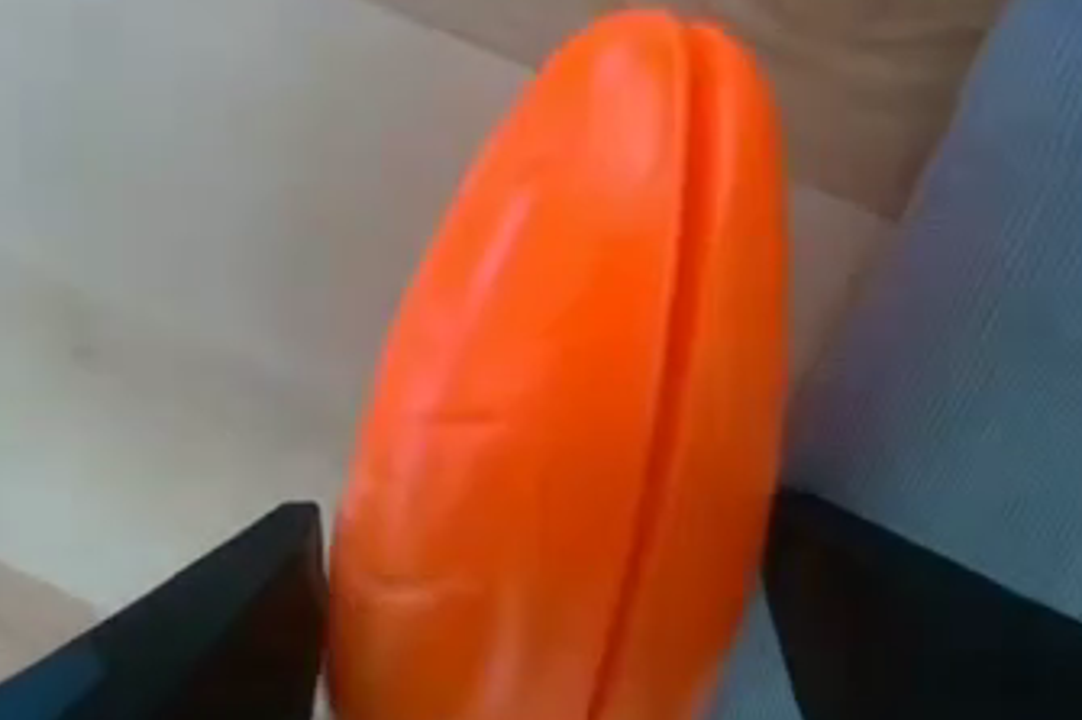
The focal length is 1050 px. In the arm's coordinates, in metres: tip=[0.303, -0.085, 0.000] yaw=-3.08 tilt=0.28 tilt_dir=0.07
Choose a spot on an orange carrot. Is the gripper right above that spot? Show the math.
Orange carrot: pixel (560, 431)
Spot straight below the gripper: (540, 545)
Gap right in the picture ≈ 0.004 m
Gap up in the picture ≈ 0.023 m
Picture right, in the arm's axes = (cos(yaw), sin(yaw)) = (cos(-3.08), sin(-3.08)) = (-0.998, -0.062)
Picture up, in the arm's axes = (-sin(yaw), cos(yaw)) = (0.062, -0.998)
Move = gap right · picture right + gap up · picture up = 0.004 · (-0.998, -0.062) + 0.023 · (0.062, -0.998) = (-0.003, -0.023) m
Goal = tip + move = (0.303, -0.085) + (-0.003, -0.023) = (0.300, -0.108) m
Distance to move = √((-0.003)² + (-0.023)²) = 0.023 m
Lined up (within 0.02 m)? 0.023 ≥ 0.02, so no
